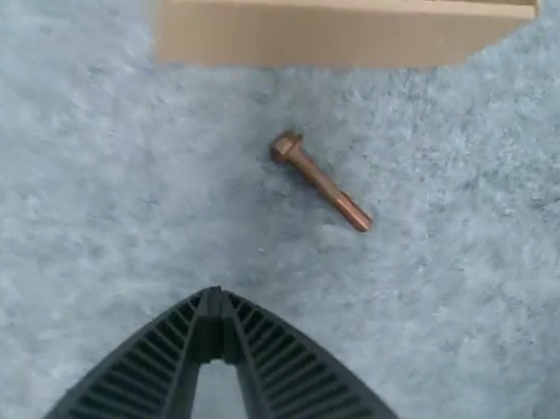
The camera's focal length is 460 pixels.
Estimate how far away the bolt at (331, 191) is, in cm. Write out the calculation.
Physical size ≈ 7.6 cm
Opposite edges: (277, 137), (369, 229)
Apparent size = √((369 - 277)² + (229 - 137)²) = 130 px
Distance = focal length × physical size / apparent size = 460 × 7.6 / 130 = 26.9 cm
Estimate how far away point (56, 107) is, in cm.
23.7
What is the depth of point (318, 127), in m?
0.273
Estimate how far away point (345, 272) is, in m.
0.271
